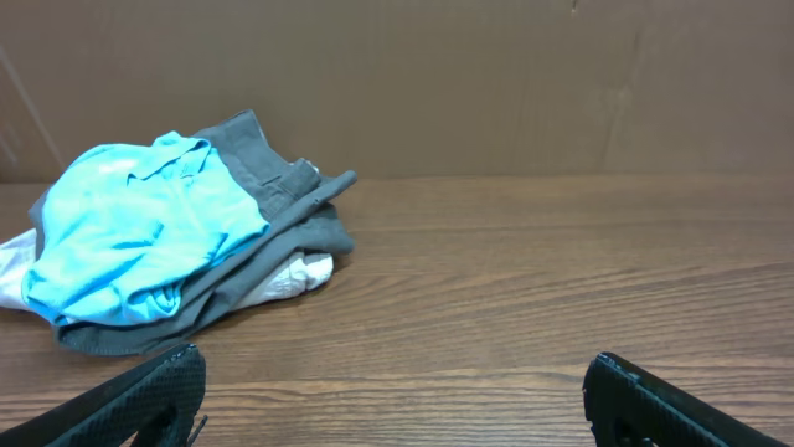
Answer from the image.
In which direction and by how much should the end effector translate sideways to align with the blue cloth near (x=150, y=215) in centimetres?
left: 20.7 cm

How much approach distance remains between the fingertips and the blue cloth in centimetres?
23.3 cm

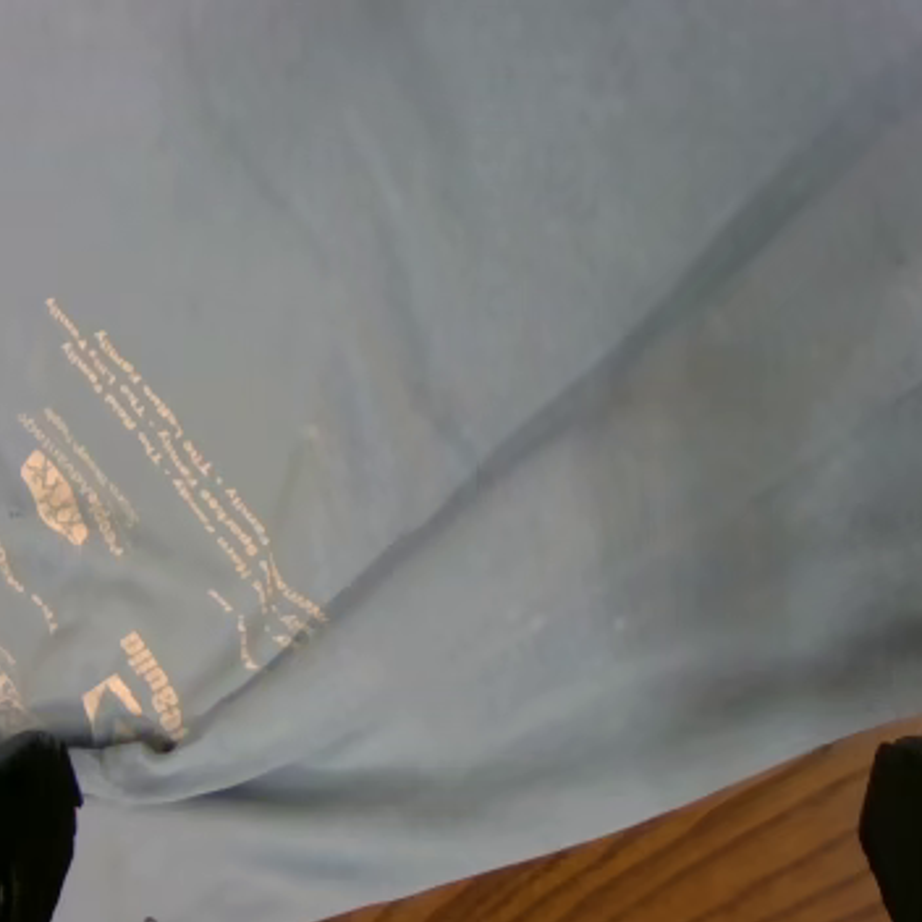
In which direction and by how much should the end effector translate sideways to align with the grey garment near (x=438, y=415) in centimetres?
left: 0.9 cm

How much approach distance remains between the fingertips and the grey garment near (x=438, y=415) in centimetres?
13.6 cm

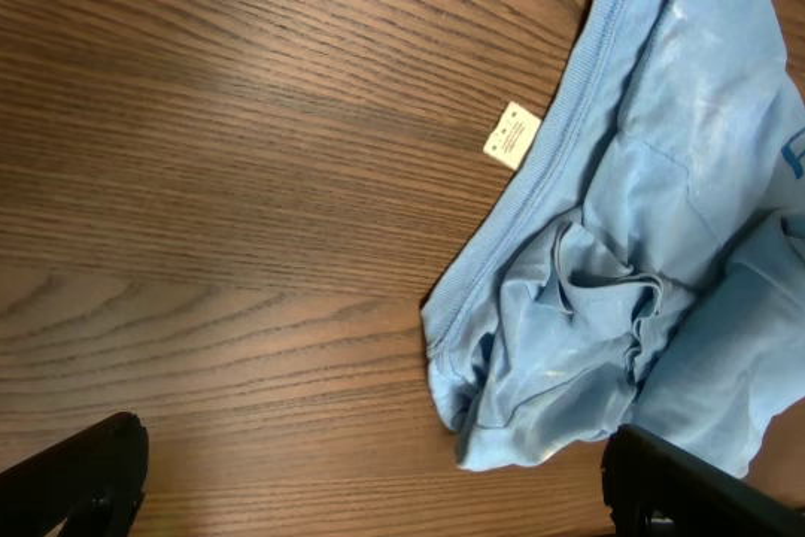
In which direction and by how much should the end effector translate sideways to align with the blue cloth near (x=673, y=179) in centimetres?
right: 15.1 cm

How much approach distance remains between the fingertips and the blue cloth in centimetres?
17.1 cm

